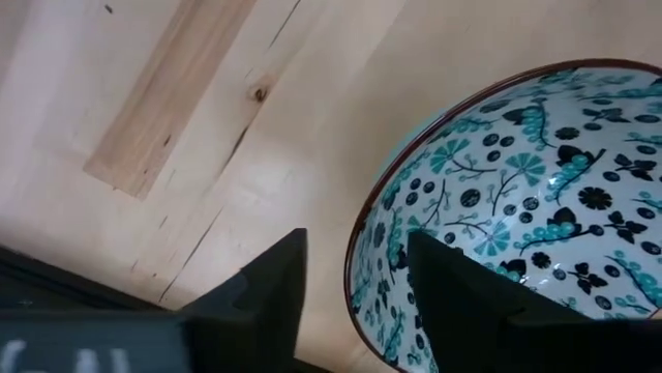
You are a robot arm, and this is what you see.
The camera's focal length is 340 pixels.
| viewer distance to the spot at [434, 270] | 8.6 cm |
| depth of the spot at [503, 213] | 15.2 cm |
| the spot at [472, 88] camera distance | 14.3 cm |
